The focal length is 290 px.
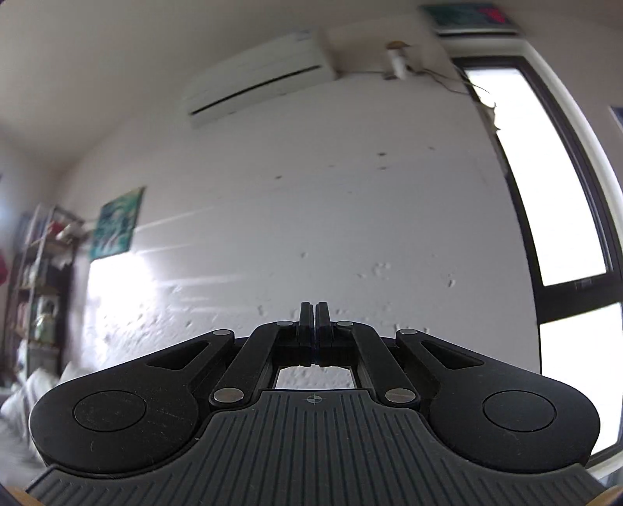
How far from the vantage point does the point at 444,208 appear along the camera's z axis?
803 millimetres

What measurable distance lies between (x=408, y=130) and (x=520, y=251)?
1.809 ft

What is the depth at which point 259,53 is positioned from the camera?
1.136 m

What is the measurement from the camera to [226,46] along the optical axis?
1.373 m

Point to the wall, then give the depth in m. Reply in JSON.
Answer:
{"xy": [351, 194], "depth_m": 0.920}

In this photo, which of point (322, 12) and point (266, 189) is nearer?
point (266, 189)

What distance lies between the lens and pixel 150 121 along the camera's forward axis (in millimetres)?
1678

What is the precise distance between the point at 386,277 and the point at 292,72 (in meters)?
0.974

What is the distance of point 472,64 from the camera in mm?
1070

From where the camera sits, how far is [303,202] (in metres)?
0.971

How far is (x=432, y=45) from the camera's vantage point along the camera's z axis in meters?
1.040

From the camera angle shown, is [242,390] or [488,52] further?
[488,52]

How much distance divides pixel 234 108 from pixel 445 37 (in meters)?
1.112

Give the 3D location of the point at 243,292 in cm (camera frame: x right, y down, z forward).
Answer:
(-25.6, 14.4, 93.7)

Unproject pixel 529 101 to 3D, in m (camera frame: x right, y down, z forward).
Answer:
(0.927, -0.655, 0.925)

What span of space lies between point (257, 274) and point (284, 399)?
90.6 cm

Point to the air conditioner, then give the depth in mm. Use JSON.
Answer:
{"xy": [261, 73], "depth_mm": 1154}

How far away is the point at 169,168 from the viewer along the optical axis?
134.3cm

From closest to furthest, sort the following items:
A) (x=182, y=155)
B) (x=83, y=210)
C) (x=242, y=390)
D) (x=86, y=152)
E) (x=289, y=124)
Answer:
(x=242, y=390) → (x=289, y=124) → (x=182, y=155) → (x=83, y=210) → (x=86, y=152)
